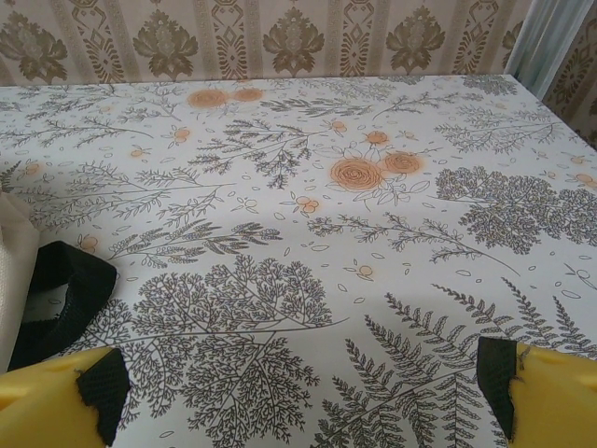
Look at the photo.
> Which of these two is further from the camera: the point at (317, 30), the point at (452, 271)?
The point at (317, 30)
> Could you tell me how far apart the point at (465, 50) and the point at (214, 421) really are, in inches?
18.3 in
> Please report the distance between the lens and the point at (52, 22). Give it in inches.
14.7 in
> Find the distance between the point at (214, 421) and the camera. Give it in inches.
6.3 in
> Is the camera more than 14 in away from the point at (82, 313)?
No
> Depth estimate for the point at (360, 358), please. Give it in inches.
7.1 in
> Estimate how far from the lens the point at (465, 50) is. Give it in inches.
17.0 in
